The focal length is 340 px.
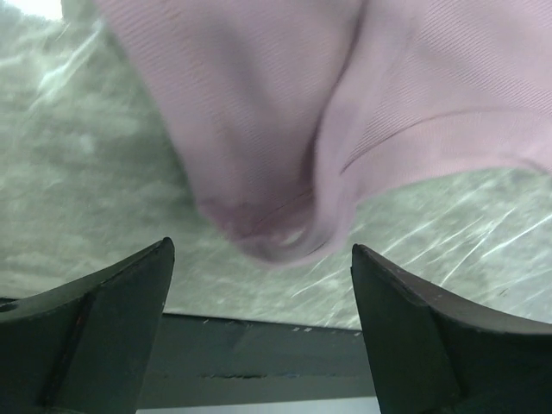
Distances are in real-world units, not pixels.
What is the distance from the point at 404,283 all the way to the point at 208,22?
10.8cm

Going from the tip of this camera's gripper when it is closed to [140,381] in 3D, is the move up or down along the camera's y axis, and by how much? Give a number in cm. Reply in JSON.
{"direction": "down", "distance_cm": 4.3}

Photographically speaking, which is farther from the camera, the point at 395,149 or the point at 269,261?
the point at 269,261

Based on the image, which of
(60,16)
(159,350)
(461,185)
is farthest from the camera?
(159,350)

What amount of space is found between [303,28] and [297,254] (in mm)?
125

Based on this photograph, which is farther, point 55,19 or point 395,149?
point 395,149

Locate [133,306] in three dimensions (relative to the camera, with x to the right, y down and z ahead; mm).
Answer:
(-46, 32, 110)

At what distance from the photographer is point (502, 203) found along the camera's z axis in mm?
224

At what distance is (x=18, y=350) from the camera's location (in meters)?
0.062

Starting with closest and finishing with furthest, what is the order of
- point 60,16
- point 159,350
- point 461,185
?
point 60,16 → point 461,185 → point 159,350

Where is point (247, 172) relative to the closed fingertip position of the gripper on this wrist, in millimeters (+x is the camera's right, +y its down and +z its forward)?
(-7, -35, 12)

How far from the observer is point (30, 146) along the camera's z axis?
130mm

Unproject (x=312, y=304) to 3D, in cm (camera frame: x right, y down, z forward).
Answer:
(2.8, 7.0, 24.8)

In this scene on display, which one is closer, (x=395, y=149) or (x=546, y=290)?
(x=395, y=149)

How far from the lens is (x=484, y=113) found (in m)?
0.173

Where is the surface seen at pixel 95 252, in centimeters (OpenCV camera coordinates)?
(-9.1, 2.2, 17.0)

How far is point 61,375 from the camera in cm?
7.4

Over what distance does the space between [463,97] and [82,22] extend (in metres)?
0.165

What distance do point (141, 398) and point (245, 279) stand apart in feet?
0.477

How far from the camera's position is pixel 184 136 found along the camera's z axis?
143 mm

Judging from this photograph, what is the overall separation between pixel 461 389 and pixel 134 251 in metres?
0.157

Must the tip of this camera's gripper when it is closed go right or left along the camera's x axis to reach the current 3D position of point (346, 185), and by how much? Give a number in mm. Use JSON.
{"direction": "right", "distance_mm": 44}

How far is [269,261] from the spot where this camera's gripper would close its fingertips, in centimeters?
5.7

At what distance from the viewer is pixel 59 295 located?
0.281 feet

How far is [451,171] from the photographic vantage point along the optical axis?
0.634 ft

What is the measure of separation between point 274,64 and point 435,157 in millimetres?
106

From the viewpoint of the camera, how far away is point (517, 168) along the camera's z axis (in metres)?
0.206
